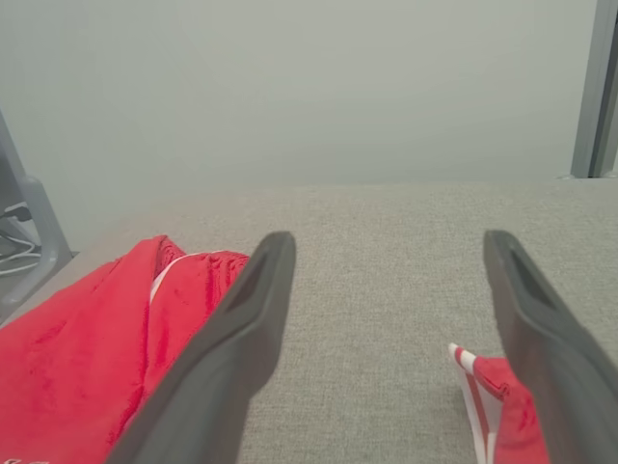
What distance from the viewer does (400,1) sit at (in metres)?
0.60

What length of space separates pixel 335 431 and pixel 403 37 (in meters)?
0.55

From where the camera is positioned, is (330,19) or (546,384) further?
(330,19)

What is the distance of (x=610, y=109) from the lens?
0.63m

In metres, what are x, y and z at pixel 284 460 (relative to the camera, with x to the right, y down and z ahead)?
(-0.010, 0.101, 0.228)

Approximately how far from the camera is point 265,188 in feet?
1.65

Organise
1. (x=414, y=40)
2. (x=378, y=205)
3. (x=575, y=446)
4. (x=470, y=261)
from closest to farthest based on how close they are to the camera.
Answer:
(x=575, y=446)
(x=470, y=261)
(x=378, y=205)
(x=414, y=40)

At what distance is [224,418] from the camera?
74 mm

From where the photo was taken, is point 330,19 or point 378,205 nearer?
point 378,205

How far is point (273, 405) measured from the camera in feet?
0.83

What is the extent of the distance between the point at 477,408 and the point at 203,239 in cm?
26.7

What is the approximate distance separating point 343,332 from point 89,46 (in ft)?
2.15

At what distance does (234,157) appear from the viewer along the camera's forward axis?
0.80 meters

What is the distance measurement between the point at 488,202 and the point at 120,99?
2.018 ft

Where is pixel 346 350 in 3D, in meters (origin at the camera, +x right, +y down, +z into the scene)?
(0.022, 0.066, 0.274)

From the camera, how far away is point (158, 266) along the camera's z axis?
0.34 metres

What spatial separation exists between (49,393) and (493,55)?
60.8cm

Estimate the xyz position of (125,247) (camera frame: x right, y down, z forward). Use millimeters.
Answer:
(-151, 12, 433)

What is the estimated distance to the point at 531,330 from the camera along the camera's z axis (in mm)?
74

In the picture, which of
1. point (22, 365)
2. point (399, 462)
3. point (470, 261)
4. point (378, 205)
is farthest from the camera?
point (378, 205)

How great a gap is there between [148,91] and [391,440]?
0.68 meters

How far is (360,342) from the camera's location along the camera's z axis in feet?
0.91

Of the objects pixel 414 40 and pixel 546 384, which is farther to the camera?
pixel 414 40
